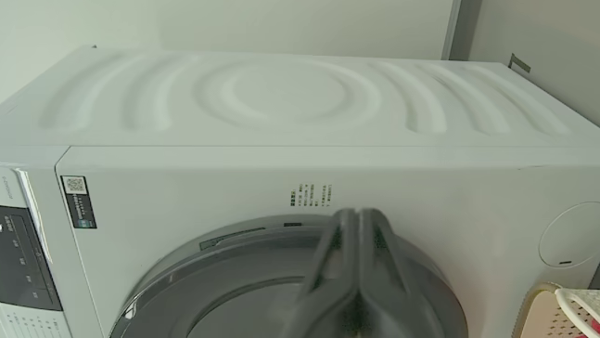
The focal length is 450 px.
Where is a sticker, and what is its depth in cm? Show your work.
Pixel: (80, 206)
Opposite edges: (72, 176), (85, 227)
Span in the image = √((85 − 72)² + (227 − 176)²) = 53 px
True span ≈ 5.8 cm
Distance = focal length × true span / span in the image = 450 × 5.8 / 53 = 49.2 cm
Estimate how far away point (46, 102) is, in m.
0.569
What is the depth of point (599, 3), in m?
0.656
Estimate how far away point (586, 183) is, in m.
0.517
